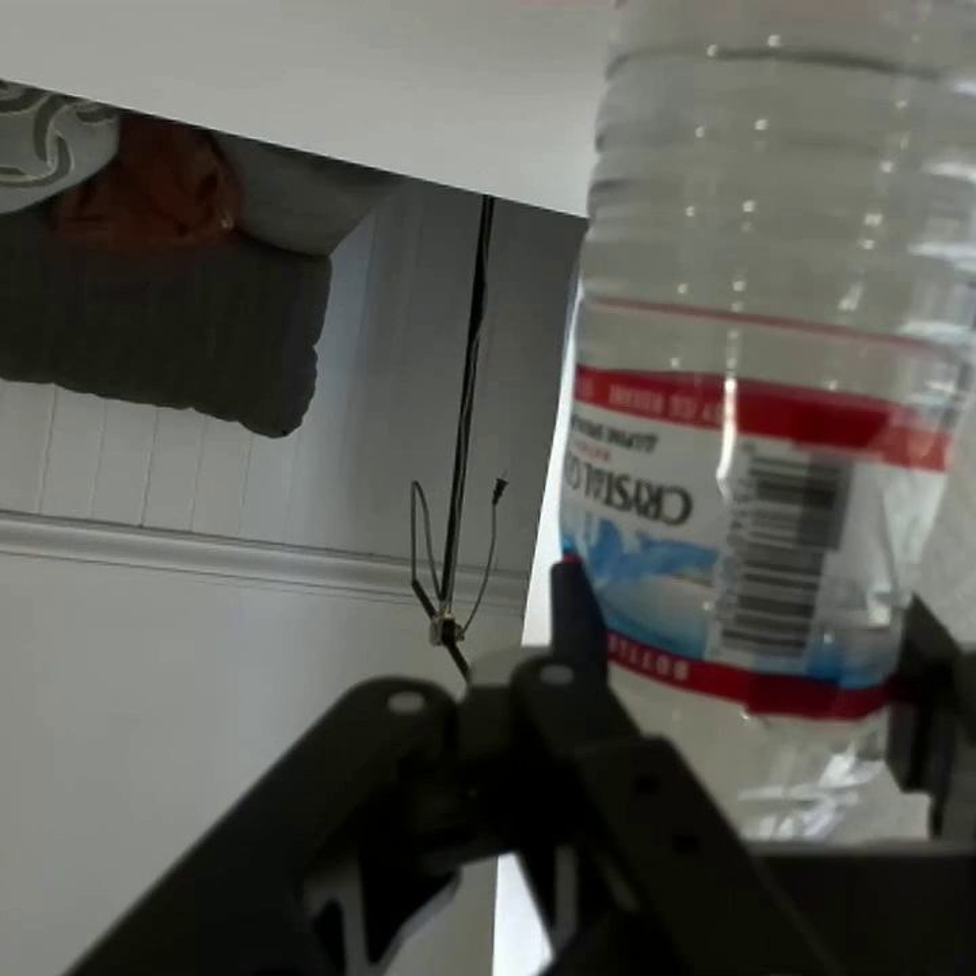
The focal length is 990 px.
If you rotated this photo by 180 degrees, would the label located at (750, 490) be the lower of the two, compared with the bottle located at (822, 126)?
=> no
Would the bottle located at (822, 126) be cut away before the middle if you cropped the photo bit by bit from its left side?
=> no
Someone facing the camera is told to glance toward the bottle located at (822, 126). With 12 o'clock straight ahead, should they glance nearer 9 o'clock or 3 o'clock?
=> 9 o'clock
With a dark bar growing down from the image's top, would the bottle located at (822, 126) stay uncovered longer than the label located at (750, 490)?
=> no
